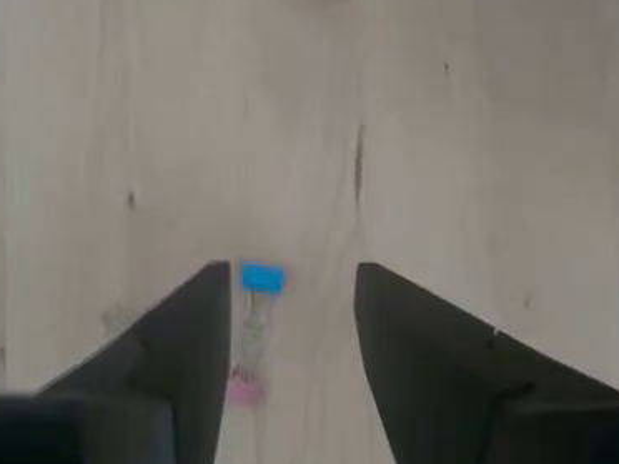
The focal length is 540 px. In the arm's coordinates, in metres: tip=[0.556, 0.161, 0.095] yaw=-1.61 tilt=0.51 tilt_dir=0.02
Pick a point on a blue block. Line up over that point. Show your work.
Blue block: at (263, 276)
Going straight down, the gripper lands at: (279, 299)
Offset right in the picture ≈ -0.006 m
Offset up in the picture ≈ 0.008 m
Picture right, in the arm's axes = (cos(yaw), sin(yaw)) = (cos(-1.61), sin(-1.61)) = (-0.039, -0.999)
Picture up, in the arm's axes = (-sin(yaw), cos(yaw)) = (0.999, -0.039)
Move = offset right · picture right + offset up · picture up = -0.006 · (-0.039, -0.999) + 0.008 · (0.999, -0.039) = (0.008, 0.006) m
New position = tip + move = (0.556, 0.161) + (0.008, 0.006) = (0.564, 0.167) m
Length of the move = √(0.008² + 0.006²) = 0.010 m
Lined up to begin with (within 0.02 m)? 0.010 < 0.02, so yes
